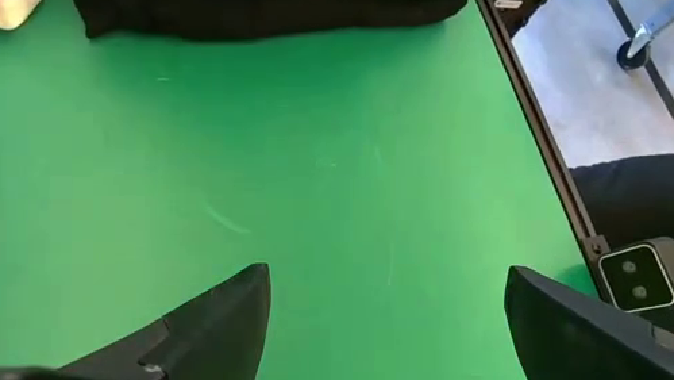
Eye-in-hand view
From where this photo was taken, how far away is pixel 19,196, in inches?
9.6 inches
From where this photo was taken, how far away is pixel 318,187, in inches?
11.9 inches
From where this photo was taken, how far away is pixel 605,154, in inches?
62.7 inches
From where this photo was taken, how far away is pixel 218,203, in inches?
10.9 inches
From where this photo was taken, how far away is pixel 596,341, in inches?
2.7 inches
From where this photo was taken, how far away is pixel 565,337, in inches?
3.0 inches
